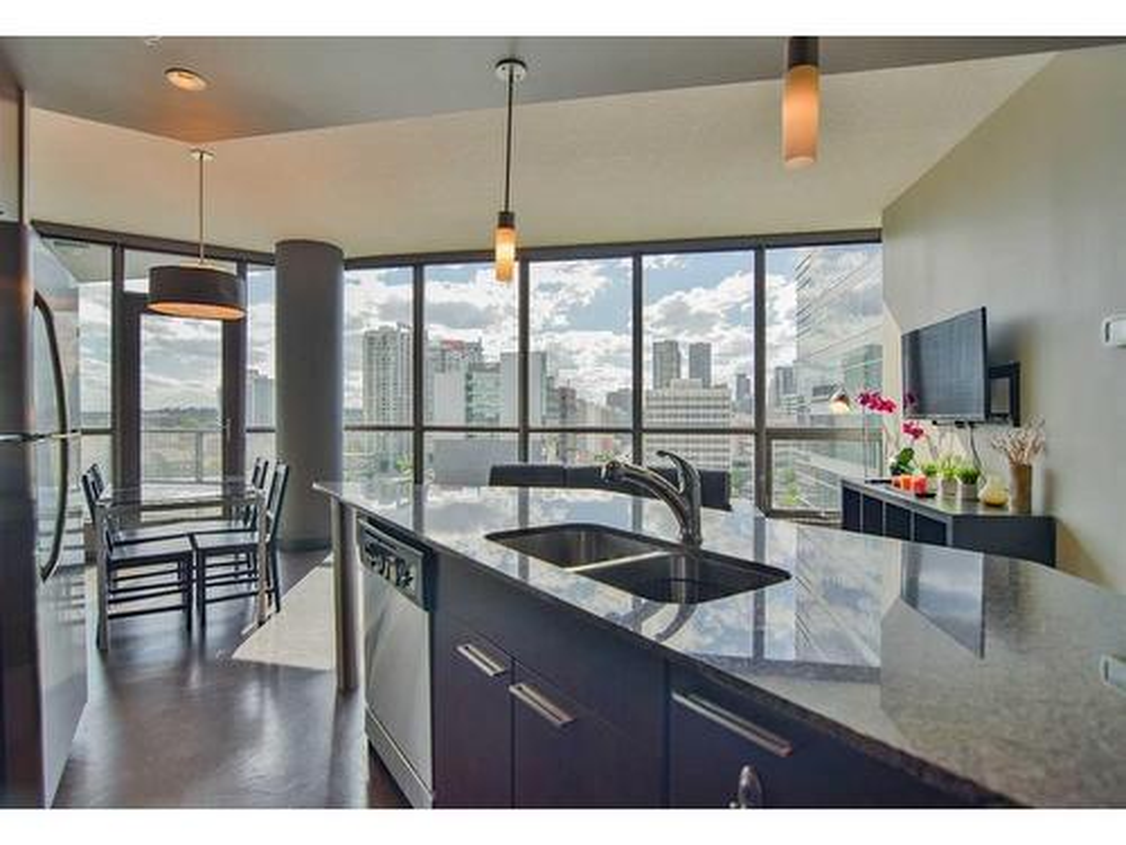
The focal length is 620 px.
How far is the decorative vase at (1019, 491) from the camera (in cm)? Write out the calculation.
Edges: (1021, 463), (1021, 513)
True size ≈ 24.5 cm
Size in the image = 513 - 463 = 50 px
Distance = focal length · true size / size in the image = 620 · 24.5 / 50 = 303.8 cm
